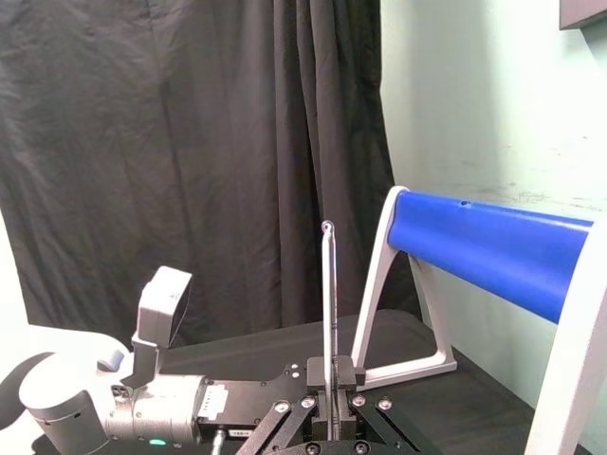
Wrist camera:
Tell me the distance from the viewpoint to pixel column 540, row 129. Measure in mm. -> Approx. 700 mm
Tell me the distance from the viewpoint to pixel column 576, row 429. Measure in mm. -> Approx. 224 mm
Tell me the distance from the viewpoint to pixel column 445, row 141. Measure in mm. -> Approx. 1001 mm
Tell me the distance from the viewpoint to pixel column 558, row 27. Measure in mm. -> Approx. 636 mm
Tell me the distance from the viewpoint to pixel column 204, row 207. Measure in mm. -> Approx. 1187 mm
